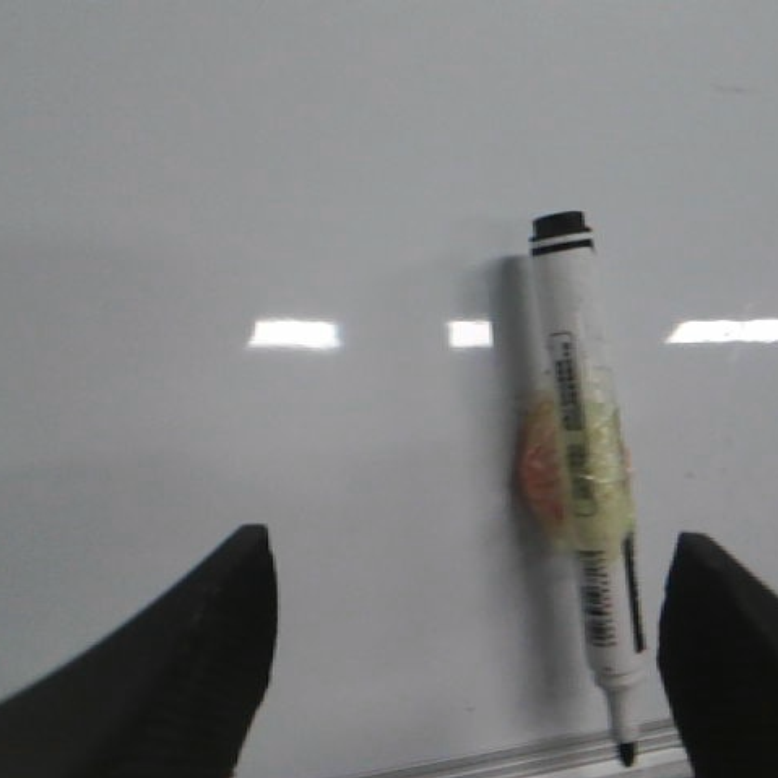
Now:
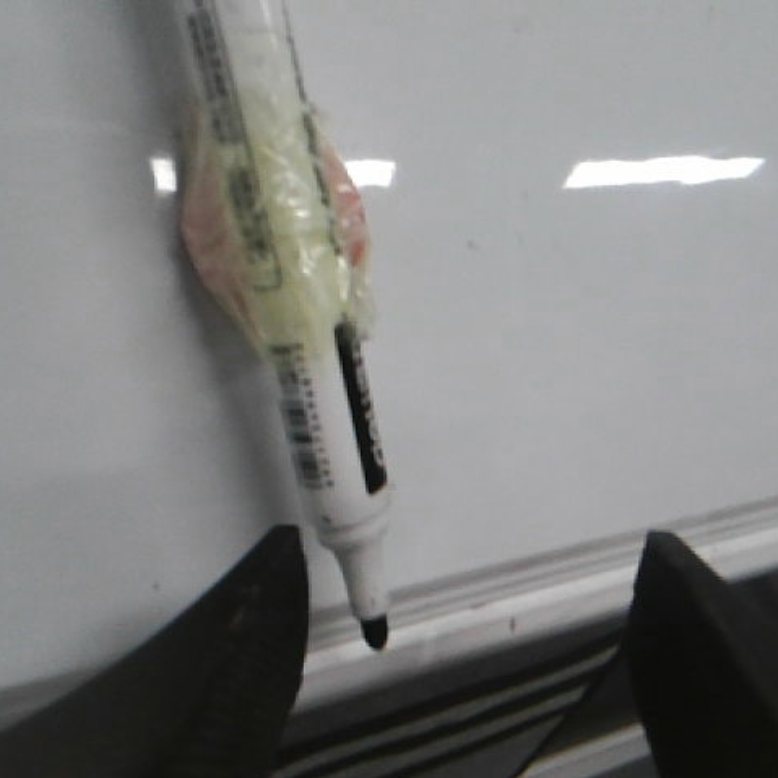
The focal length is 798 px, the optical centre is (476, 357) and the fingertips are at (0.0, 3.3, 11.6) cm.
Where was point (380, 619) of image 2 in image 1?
[632, 744]
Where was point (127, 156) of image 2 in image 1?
[487, 425]
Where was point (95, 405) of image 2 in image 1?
[452, 580]
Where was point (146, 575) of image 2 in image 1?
[468, 701]
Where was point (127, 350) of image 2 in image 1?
[474, 544]
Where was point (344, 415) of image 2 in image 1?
[626, 598]
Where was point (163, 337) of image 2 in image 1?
[495, 536]
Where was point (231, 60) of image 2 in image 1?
[582, 385]
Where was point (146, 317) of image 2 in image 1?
[487, 524]
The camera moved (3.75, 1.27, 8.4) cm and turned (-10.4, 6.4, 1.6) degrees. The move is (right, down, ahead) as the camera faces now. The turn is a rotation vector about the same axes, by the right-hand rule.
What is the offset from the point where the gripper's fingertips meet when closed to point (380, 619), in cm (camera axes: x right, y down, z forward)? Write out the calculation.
Match in image 1: (632, 744)
Lens distortion: small
Corrected for the turn = (632, 744) rotated by (10.4, -6.4, -1.6) degrees = (542, 571)
Parallax in x = 542 - 380 = 162 px
Pixels from centre = 542 - 476 = 66 px
Depth = (focal length · move right - pixels from centre · move ahead) / parallax = (798 · 3.75 - 66 · 8.4) / 162 = (2992.5 - 554.4) / 162 = 2438.1 / 162 = 15.0 cm
Right of the camera = (x - centre x) · depth / focal length = (380 - 476) · 15.0 / 798 = -1.8 cm
Down from the camera = (y - centre y) · depth / focal length = (619 - 357) · 15.0 / 798 = 4.9 cm
From the fingertips = (right, down, depth) - fingertips = (-1.8, 4.9, 15.0) - (0.0, 3.3, 11.6) = (-1.8, 1.6, 3.4) cm
Between the fingers? no
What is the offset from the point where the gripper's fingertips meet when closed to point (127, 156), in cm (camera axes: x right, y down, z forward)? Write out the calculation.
Match in image 1: (487, 425)
Lens distortion: small
Corrected for the turn = (487, 425) rotated by (10.4, -6.4, -1.6) degrees = (397, 281)
Parallax in x = 397 - 127 = 270 px
Pixels from centre = 397 - 476 = -79 px
Depth = (focal length · move right - pixels from centre · move ahead) / parallax = (798 · 3.75 - (-79) · 8.4) / 270 = (2992.5 - (-663.6)) / 270 = 3656.1 / 270 = 13.5 cm
Right of the camera = (x - centre x) · depth / focal length = (127 - 476) · 13.5 / 798 = -5.9 cm
Down from the camera = (y - centre y) · depth / focal length = (156 - 357) · 13.5 / 798 = -3.4 cm
From the fingertips = (right, down, depth) - fingertips = (-5.9, -3.4, 13.5) - (0.0, 3.3, 11.6) = (-5.9, -6.7, 1.9) cm
Between the fingers? no
